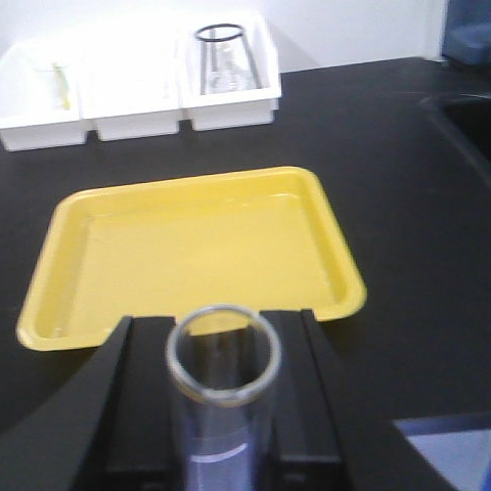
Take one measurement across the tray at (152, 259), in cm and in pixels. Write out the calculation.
Physical size ≈ 33.7 cm
Opposite edges: (34, 273), (343, 239)
Size in the image = √((343 - 34)² + (273 - 239)²) = 311 px
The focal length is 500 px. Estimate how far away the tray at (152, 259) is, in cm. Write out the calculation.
Distance from the camera = focal length × physical size / size in the image = 500 × 33.7 / 311 = 54.2 cm
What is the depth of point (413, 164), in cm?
69.3
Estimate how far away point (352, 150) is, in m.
0.736
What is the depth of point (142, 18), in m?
0.925
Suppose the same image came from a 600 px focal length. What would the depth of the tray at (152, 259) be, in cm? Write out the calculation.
Distance from the camera = focal length × physical size / size in the image = 600 × 33.7 / 311 = 65.0 cm
